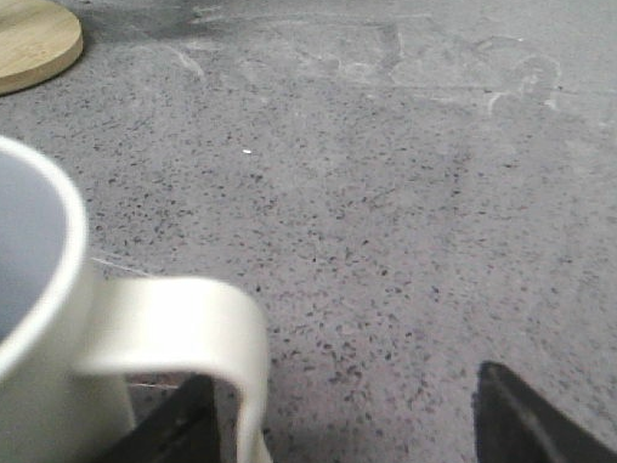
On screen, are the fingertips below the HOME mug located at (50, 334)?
yes

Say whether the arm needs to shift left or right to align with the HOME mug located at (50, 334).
left

